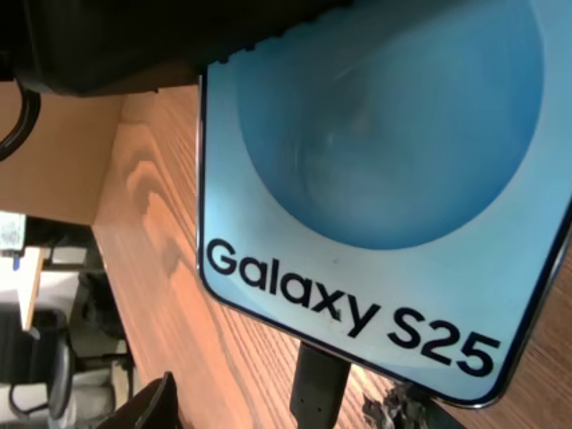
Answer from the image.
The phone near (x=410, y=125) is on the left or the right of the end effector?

That's right.

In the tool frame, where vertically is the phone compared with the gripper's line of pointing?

Go 6 centimeters up.

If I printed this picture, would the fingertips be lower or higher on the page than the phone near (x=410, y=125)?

The fingertips are lower in the picture.

